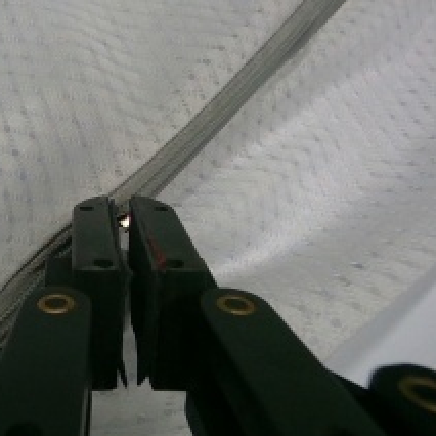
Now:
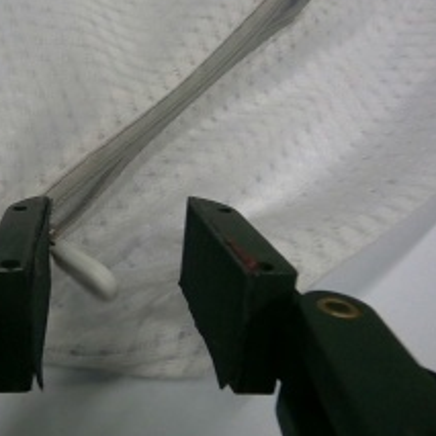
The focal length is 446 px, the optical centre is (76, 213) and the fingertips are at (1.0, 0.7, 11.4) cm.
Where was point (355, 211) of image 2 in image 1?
[368, 267]
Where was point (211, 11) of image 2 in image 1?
[223, 40]
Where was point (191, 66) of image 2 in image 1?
[201, 101]
